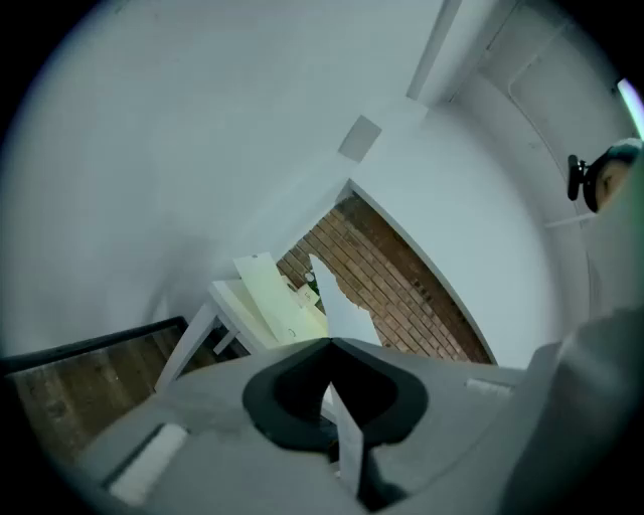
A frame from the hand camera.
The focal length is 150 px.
- The point at (219, 220) or the point at (287, 227): which one is farther away from the camera?
= point at (287, 227)
- At what distance from the camera does the point at (342, 180) appear (centimeters)? Round it. Digits only.
= 75
- Can you tell me which is farther away, the point at (252, 137) or the point at (462, 249)?
= point at (462, 249)
- What depth does the camera see the point at (292, 120) at (centimeters)? Round it. Digits only.
= 39
- How far does the camera sit from the point at (286, 144) (centimeters)? Round it. Digits only.
= 47
- How far off is the point at (287, 227) from the point at (252, 137) (centimeters)? Round it. Digits only.
= 42
- I'd like to know the distance between the point at (462, 249) and the point at (292, 120). In centimeters, please. Round it. Digits only.
= 104
